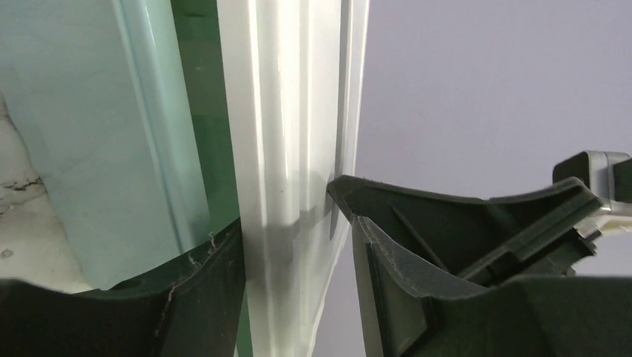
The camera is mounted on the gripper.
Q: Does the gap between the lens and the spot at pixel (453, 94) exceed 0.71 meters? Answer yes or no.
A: No
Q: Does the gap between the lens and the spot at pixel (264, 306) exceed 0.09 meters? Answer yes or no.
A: Yes
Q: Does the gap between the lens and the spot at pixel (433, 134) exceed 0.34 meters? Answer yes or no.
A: Yes
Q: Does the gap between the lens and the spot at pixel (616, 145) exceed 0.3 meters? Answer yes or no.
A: Yes
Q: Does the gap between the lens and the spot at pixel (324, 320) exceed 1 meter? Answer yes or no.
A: No
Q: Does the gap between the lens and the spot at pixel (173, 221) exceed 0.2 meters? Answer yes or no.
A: No
